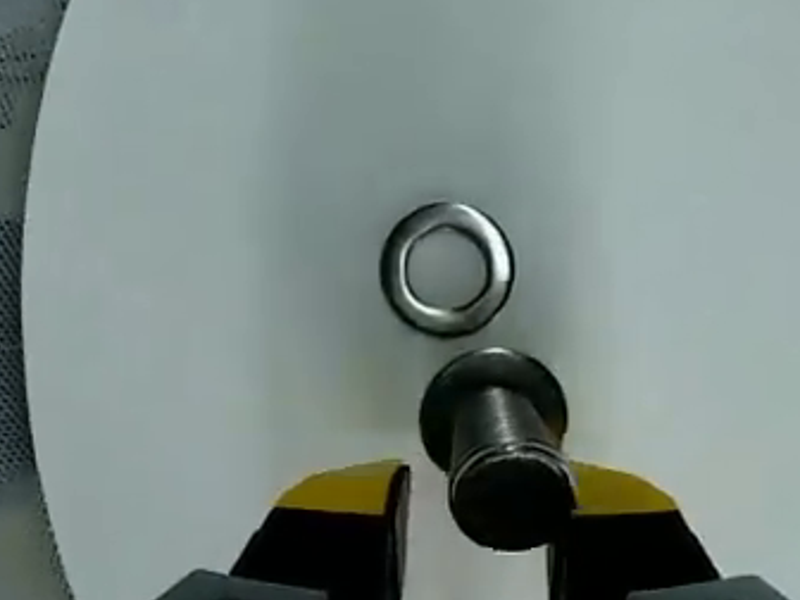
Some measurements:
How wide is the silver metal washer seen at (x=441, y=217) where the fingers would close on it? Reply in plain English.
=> Measured across, the silver metal washer seen at (x=441, y=217) comes to 37 mm.
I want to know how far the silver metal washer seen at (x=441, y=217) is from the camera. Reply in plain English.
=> The camera is separated from the silver metal washer seen at (x=441, y=217) by 145 mm.
